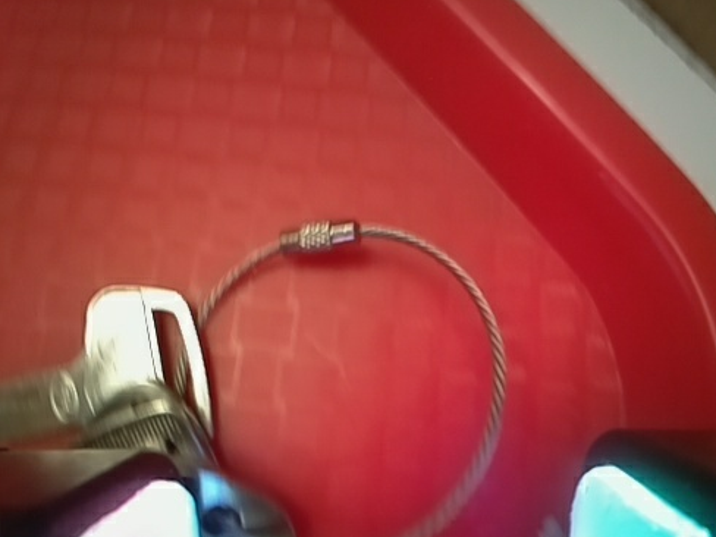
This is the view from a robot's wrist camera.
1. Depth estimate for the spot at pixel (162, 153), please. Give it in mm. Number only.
89
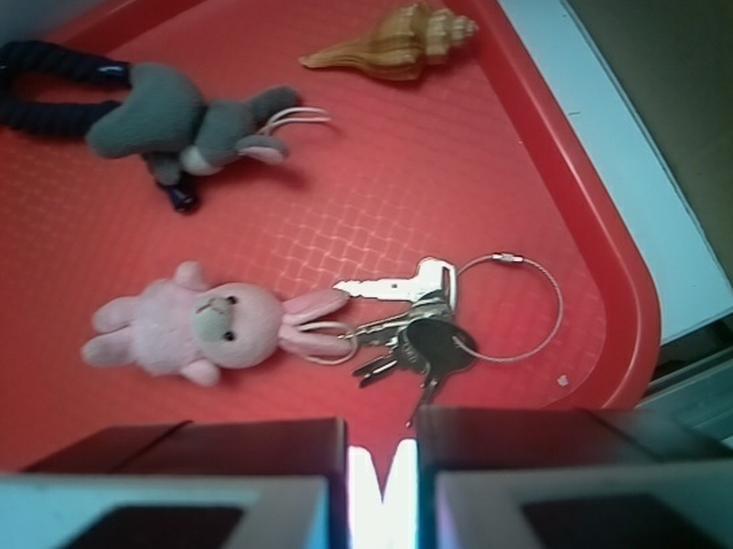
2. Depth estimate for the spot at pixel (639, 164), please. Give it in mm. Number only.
209
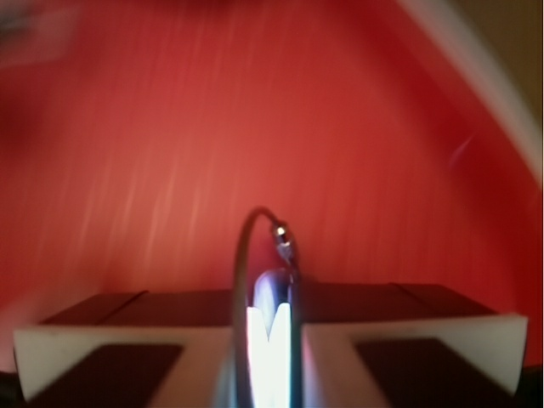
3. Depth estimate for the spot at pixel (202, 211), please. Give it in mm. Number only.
78
